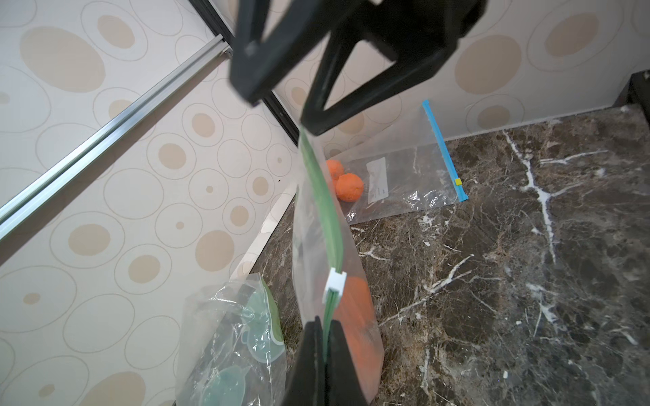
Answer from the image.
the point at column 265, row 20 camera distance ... 8.6 cm
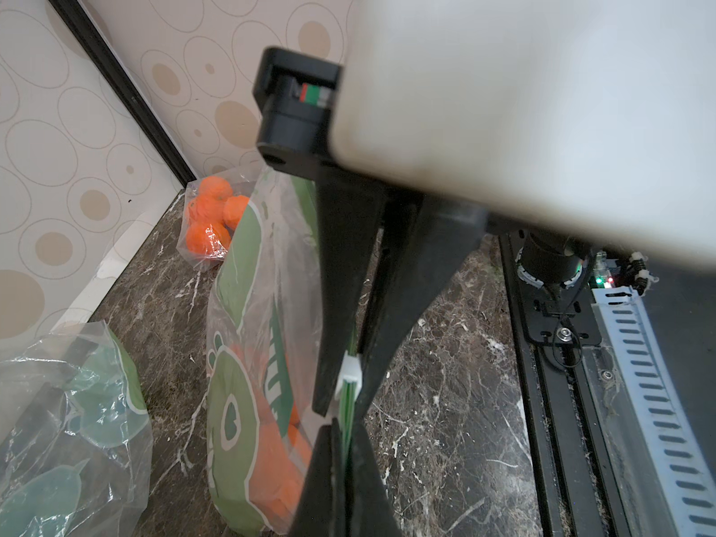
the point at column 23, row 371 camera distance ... 30.6 cm
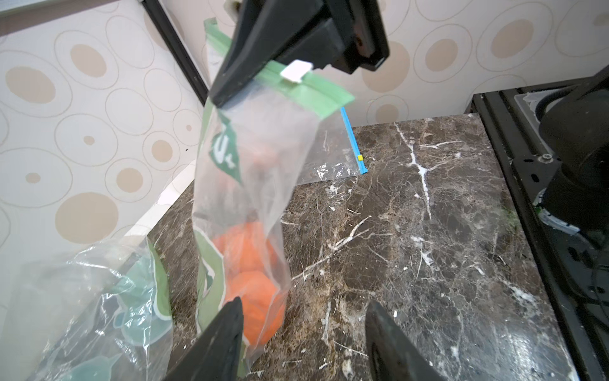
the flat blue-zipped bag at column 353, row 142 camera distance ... 47.8 cm
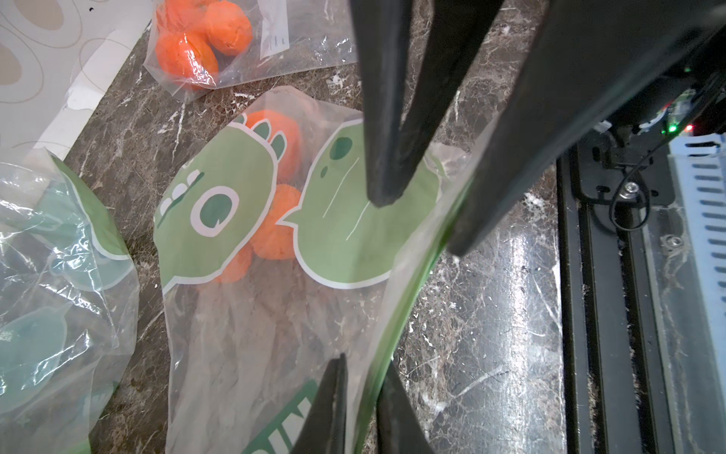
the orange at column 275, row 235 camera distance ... 20.0 cm
